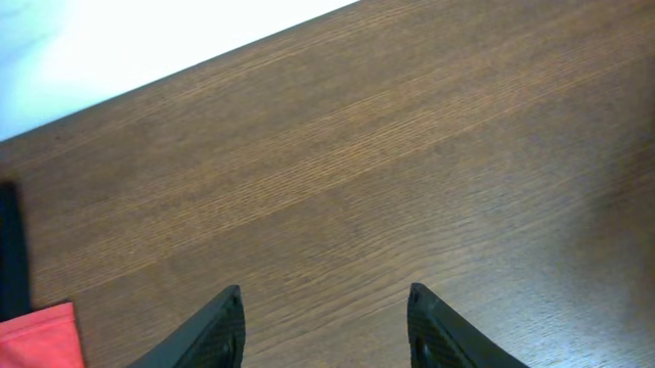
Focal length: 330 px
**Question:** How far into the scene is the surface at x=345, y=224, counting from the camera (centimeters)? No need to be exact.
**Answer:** 28 cm

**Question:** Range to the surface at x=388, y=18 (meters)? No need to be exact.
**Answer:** 0.30 m

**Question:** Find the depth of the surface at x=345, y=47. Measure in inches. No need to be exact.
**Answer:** 12 in

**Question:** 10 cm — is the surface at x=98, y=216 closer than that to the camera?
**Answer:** No

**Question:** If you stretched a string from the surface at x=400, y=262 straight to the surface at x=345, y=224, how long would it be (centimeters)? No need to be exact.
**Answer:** 5 cm

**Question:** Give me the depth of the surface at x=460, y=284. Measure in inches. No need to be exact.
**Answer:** 11 in

